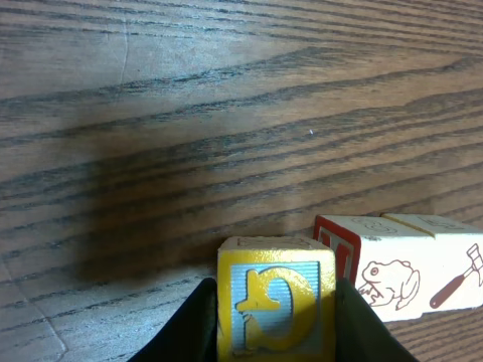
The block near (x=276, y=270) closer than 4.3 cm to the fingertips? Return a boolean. True
